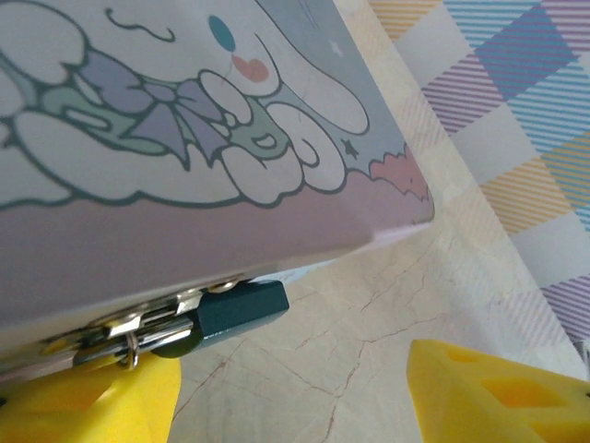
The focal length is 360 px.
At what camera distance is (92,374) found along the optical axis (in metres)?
0.071

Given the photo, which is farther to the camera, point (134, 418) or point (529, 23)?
point (529, 23)

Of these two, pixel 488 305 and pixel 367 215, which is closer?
pixel 367 215

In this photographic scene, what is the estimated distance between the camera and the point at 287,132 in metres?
0.068

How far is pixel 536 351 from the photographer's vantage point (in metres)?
0.355

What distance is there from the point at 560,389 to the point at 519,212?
54.7 centimetres

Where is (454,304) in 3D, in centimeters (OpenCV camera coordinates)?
(12.3, 6.1, 26.9)

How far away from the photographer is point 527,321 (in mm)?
378

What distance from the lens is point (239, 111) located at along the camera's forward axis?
0.201ft

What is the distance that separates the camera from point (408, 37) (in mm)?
562

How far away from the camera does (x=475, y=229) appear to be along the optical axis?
0.392 metres

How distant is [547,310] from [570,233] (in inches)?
4.83

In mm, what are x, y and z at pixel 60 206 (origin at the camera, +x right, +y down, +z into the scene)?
(-23, -2, 36)

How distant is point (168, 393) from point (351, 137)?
0.075 m

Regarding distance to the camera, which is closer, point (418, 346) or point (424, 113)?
point (418, 346)

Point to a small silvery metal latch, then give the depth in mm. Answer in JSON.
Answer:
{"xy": [138, 328], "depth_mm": 61}

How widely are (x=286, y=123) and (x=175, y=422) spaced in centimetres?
9.0

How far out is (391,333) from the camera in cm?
19.7
